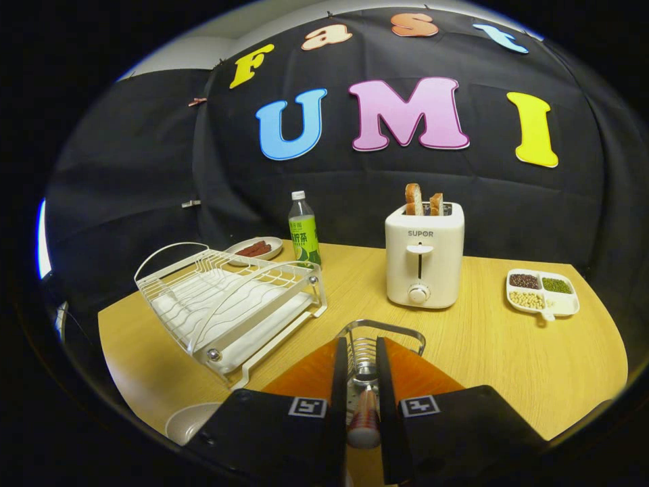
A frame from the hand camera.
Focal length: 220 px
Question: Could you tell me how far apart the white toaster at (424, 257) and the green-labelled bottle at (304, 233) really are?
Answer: 27.6 cm

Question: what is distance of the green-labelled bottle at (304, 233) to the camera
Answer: 48.7 cm

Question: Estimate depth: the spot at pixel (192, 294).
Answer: 45.4 cm

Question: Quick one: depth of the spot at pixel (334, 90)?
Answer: 57.9 cm

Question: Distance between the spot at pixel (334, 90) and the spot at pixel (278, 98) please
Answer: 24.4 cm

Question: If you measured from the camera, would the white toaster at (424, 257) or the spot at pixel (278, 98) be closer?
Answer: the white toaster at (424, 257)

